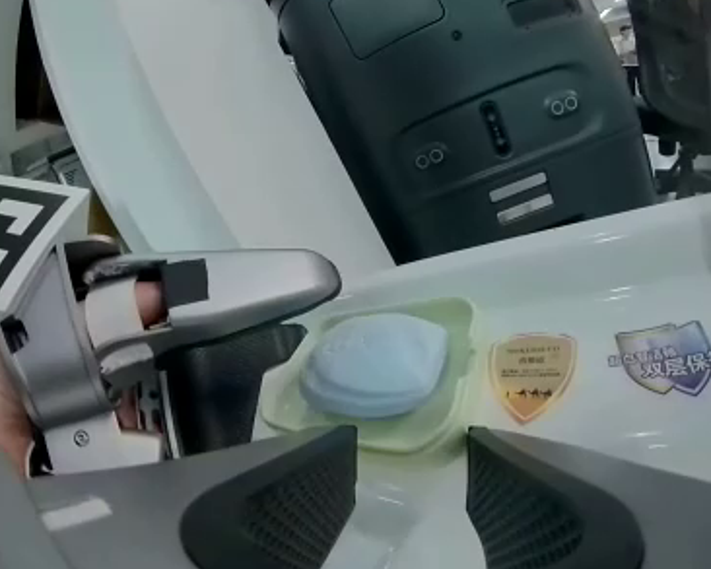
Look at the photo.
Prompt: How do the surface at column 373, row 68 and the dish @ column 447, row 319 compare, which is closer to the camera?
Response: the dish @ column 447, row 319

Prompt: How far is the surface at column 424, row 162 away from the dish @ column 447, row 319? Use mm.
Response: roughly 381 mm

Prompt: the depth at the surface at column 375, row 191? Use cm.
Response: roughly 52.2 cm

